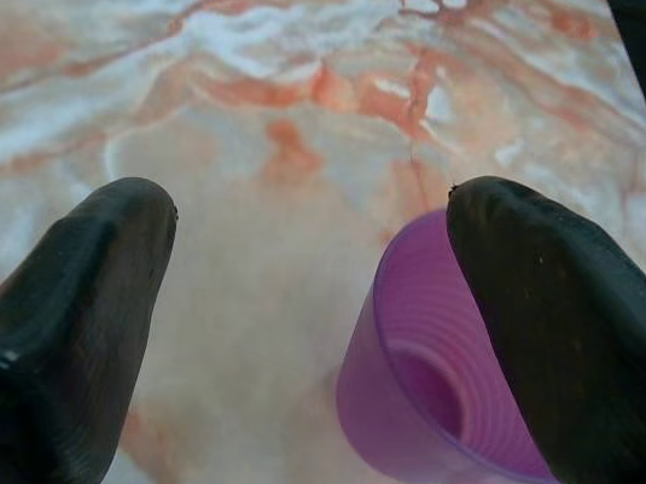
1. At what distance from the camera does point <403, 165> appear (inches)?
It's about 10.8 inches away.
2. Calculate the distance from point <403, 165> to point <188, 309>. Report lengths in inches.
Around 5.7 inches.
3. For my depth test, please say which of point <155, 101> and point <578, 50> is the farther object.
Probably point <578, 50>.
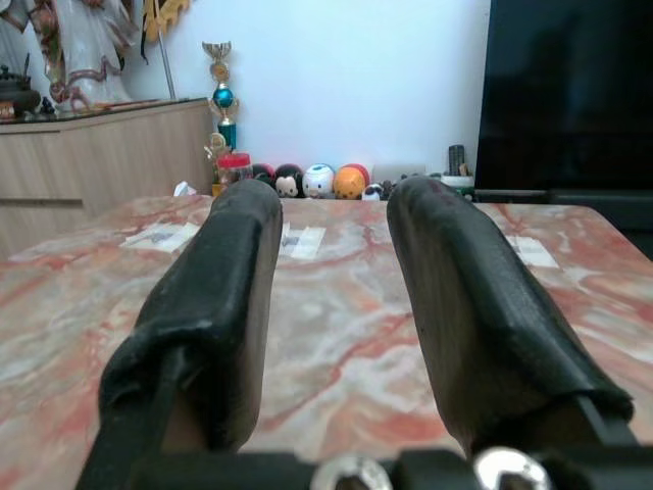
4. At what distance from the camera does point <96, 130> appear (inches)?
It's about 37.6 inches away.
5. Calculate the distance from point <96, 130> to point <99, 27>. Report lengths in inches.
Around 20.7 inches.
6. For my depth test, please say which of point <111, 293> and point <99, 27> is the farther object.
Probably point <99, 27>.
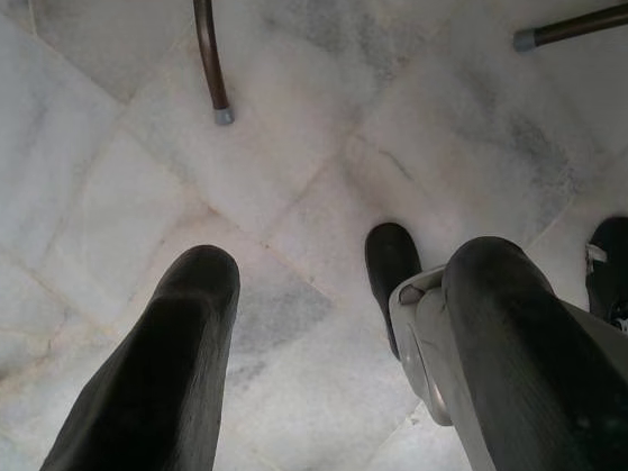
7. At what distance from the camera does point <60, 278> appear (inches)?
It's about 25.7 inches away.
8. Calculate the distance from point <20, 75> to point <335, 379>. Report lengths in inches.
Around 24.1 inches.
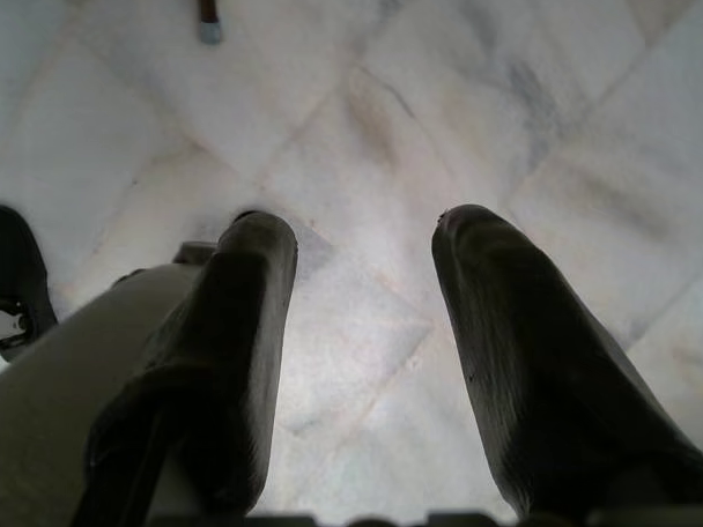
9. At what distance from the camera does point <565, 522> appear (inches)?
It's about 2.3 inches away.
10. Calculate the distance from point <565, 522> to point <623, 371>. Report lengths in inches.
Around 1.0 inches.
